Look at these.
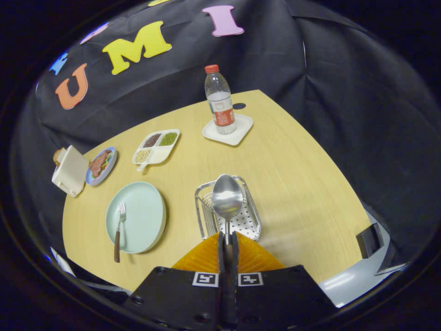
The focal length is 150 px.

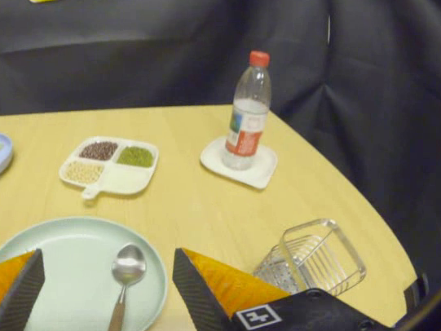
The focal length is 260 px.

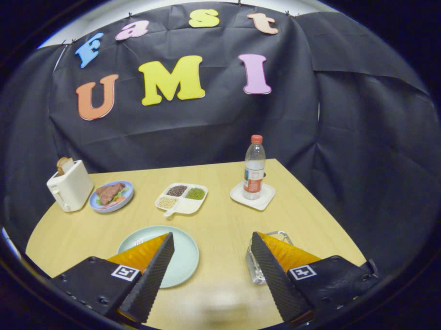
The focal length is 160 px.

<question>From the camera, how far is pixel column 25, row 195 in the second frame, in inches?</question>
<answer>13 inches</answer>
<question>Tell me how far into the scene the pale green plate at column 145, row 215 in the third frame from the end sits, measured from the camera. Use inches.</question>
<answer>12 inches</answer>
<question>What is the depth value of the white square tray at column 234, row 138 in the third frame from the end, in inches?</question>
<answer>16 inches</answer>
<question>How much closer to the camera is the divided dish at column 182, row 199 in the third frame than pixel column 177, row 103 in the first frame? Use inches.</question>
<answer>10 inches</answer>
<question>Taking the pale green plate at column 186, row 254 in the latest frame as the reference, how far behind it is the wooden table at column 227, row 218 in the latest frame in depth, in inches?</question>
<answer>5 inches</answer>
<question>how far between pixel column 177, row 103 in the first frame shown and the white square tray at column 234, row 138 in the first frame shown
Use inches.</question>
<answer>22 inches</answer>
